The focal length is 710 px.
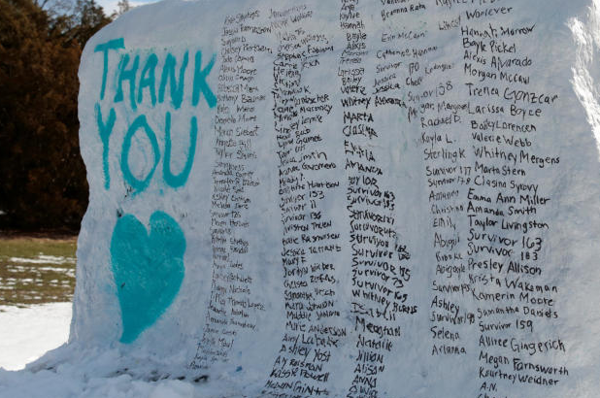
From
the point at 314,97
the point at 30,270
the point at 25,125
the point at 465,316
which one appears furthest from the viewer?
the point at 25,125

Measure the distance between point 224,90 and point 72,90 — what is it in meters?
13.3

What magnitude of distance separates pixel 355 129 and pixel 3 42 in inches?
679

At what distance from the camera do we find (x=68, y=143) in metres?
16.9

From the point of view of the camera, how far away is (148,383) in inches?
163

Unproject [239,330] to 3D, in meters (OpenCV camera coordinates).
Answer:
(-0.37, 0.81, 4.38)

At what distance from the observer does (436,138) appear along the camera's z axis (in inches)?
146

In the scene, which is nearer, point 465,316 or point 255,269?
point 465,316

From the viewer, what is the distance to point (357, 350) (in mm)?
3846

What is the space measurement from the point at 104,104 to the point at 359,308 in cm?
273

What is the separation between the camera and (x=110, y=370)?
4.63m

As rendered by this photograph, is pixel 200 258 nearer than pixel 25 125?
Yes

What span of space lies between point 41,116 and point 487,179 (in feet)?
48.8

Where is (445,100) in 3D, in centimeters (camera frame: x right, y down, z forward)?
(76, -52, 369)

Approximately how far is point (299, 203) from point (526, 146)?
1.39 m

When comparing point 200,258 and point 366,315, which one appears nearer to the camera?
point 366,315

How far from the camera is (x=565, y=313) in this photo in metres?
3.27

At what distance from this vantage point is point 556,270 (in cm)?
331

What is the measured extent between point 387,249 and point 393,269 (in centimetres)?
11

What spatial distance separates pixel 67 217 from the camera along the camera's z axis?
61.9 feet

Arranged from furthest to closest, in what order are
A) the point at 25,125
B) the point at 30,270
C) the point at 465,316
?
the point at 25,125 > the point at 30,270 > the point at 465,316

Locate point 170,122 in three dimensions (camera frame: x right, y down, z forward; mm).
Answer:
(-901, -532, 4983)

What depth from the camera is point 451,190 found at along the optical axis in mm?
3621
